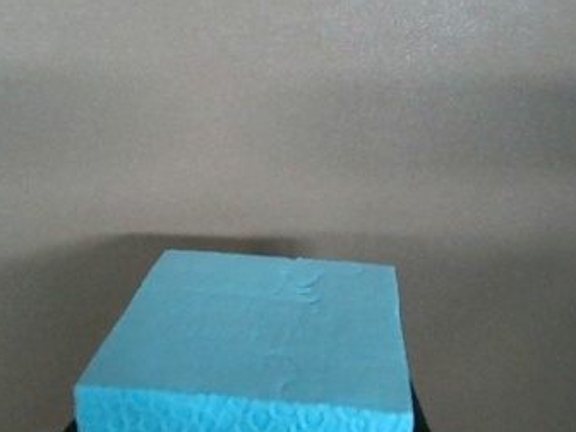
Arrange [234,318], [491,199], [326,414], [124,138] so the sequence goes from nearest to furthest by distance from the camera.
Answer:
[326,414] → [234,318] → [124,138] → [491,199]

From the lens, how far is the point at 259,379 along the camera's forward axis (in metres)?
0.119

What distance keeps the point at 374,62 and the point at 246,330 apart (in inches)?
3.99

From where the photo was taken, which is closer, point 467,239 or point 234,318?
point 234,318

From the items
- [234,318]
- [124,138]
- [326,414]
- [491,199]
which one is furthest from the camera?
[491,199]

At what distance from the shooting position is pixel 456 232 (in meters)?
0.217

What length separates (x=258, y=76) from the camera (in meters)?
0.196

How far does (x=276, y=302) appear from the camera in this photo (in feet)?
0.479

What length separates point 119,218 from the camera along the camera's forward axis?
0.201m

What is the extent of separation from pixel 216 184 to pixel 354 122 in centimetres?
4.6

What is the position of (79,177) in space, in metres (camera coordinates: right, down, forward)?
(-0.061, -0.012, 0.196)

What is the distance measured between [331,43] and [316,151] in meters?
0.033

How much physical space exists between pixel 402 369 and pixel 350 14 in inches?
4.46

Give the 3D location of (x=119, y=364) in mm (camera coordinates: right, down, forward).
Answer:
(-30, 27, 123)

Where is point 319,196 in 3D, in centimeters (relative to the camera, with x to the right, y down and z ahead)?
(1.0, -0.6, 20.8)

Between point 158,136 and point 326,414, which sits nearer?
point 326,414

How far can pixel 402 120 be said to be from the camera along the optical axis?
205mm

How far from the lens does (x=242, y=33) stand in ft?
0.631

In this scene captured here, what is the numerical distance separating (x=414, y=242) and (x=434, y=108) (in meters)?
0.044

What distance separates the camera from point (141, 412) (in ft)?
0.384

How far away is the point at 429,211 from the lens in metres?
0.214

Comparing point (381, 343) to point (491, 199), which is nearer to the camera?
point (381, 343)
